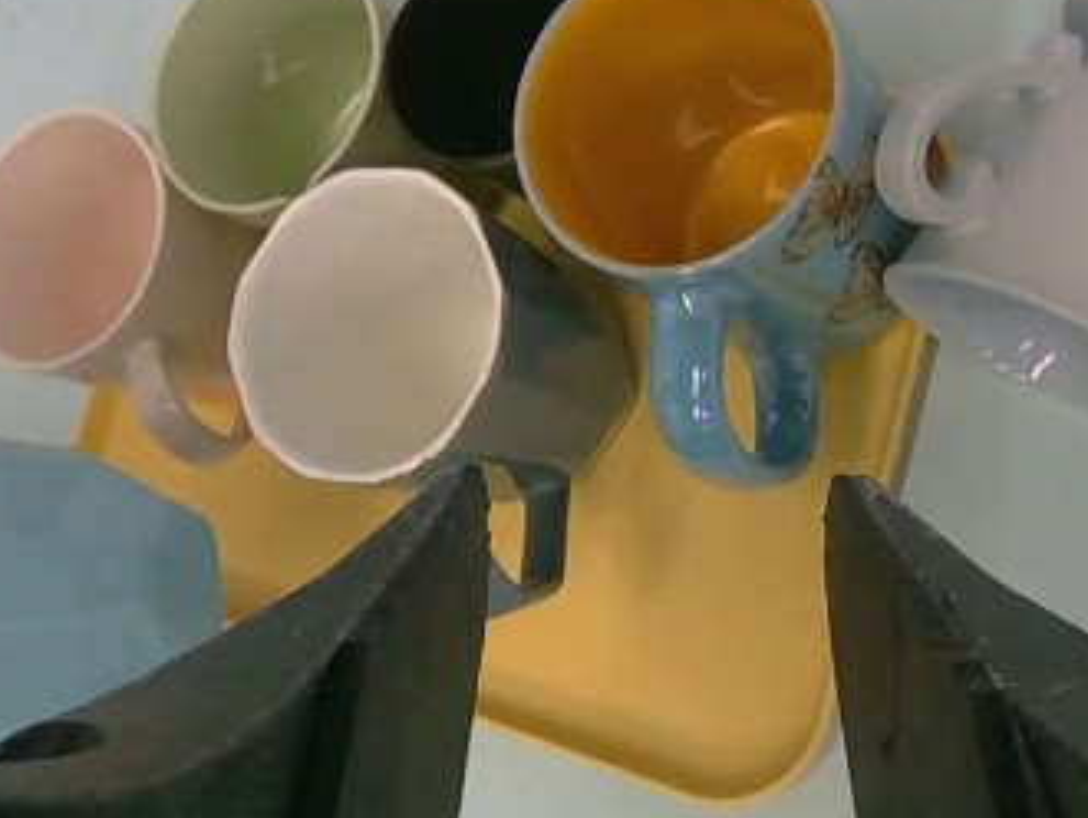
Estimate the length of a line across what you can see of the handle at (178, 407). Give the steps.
Physical size ≈ 4.2 cm
Edges: (126, 359), (228, 453)
Size in the image = √((228 - 126)² + (453 - 359)²) = 139 px
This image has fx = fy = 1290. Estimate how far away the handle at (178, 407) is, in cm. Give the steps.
Depth = focal length × physical size / size in the image = 1290 × 4.2 / 139 = 39.0 cm
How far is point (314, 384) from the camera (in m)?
0.342
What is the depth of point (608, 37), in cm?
32.9
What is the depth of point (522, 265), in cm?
32.6
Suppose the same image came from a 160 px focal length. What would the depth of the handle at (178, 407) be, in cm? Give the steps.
Depth = focal length × physical size / size in the image = 160 × 4.2 / 139 = 4.8 cm
